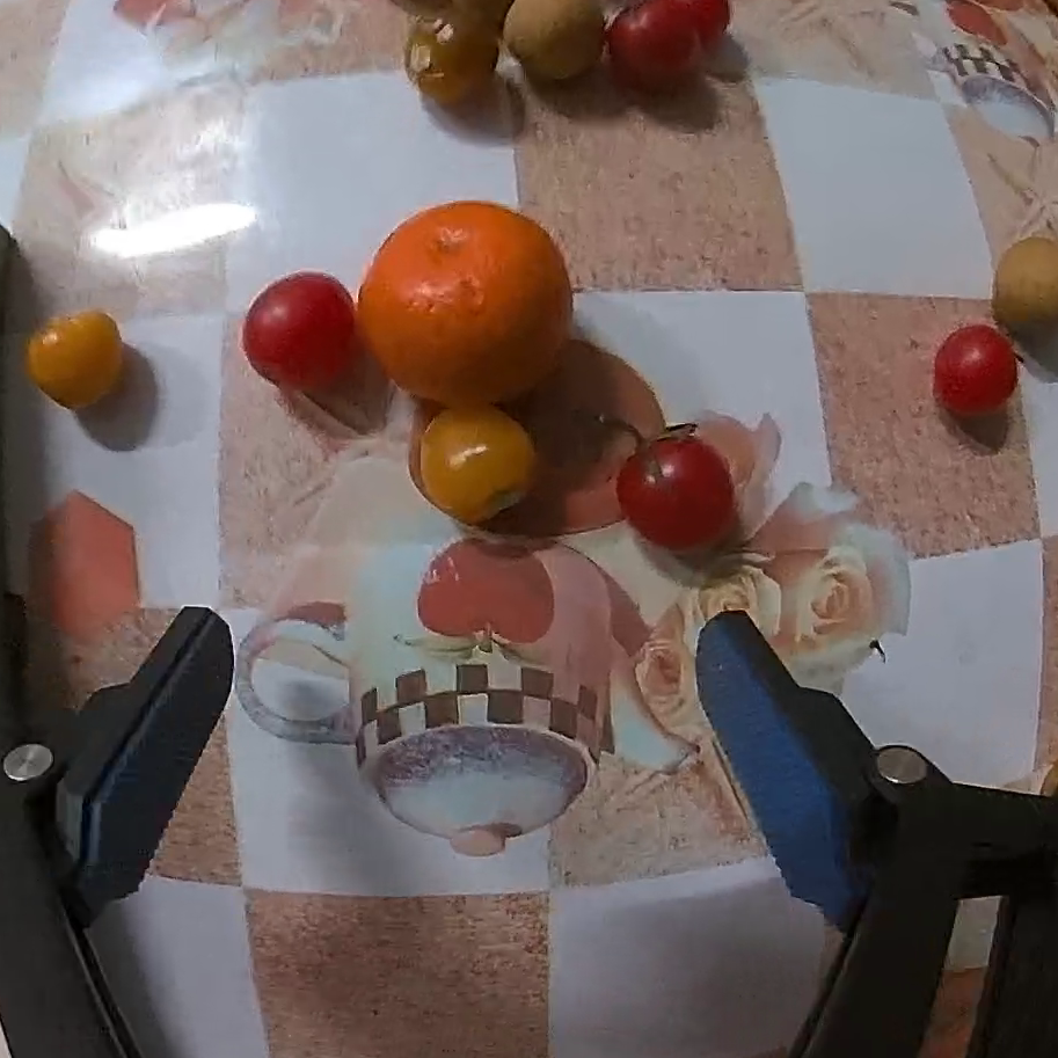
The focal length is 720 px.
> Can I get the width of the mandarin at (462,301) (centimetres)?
3.7
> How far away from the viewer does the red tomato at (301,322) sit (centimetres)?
13.0
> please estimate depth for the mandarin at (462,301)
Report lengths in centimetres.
11.5
